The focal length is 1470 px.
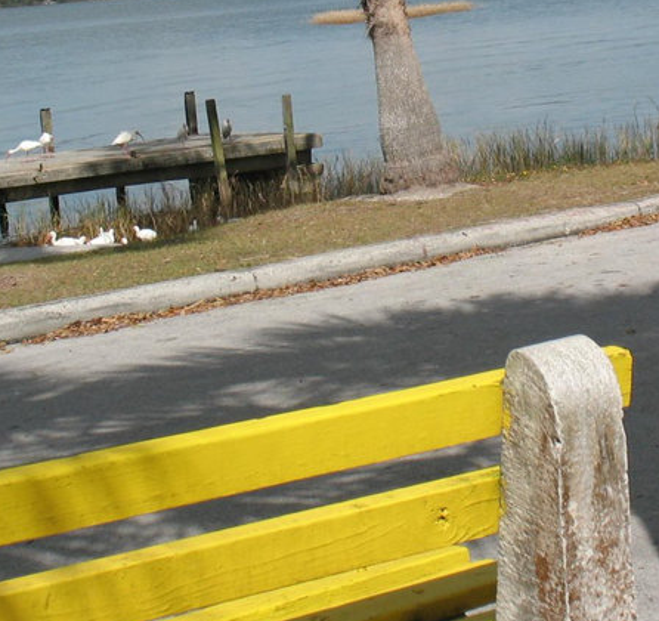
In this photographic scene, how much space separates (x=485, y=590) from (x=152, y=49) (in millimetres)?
68152

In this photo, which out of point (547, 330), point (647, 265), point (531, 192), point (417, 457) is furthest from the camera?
point (531, 192)

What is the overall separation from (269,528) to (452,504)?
0.36m

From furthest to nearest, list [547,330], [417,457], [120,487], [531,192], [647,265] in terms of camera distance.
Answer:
[531,192]
[647,265]
[547,330]
[417,457]
[120,487]

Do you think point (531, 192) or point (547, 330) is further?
point (531, 192)

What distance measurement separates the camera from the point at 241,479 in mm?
2488

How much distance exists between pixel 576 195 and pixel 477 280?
2.72 metres

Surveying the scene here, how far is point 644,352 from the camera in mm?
7523

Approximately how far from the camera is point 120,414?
23.7ft

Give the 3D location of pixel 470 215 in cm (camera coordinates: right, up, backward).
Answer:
(113, 76, -1174)

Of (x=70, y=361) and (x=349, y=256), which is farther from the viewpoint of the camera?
(x=349, y=256)

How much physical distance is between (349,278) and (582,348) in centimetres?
765

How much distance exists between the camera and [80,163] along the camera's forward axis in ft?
60.6

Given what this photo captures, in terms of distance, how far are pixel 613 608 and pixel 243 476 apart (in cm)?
73

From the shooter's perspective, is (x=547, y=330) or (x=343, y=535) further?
(x=547, y=330)

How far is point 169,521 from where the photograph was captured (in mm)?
5674

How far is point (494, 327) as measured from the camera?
27.5 feet

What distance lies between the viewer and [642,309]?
850 cm

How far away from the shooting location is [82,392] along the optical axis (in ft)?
25.5

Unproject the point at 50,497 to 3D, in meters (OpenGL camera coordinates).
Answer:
(-0.44, -0.30, -2.40)

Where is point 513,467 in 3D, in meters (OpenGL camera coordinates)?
(0.33, -0.28, -2.67)

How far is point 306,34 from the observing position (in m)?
72.3

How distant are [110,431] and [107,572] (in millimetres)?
4537
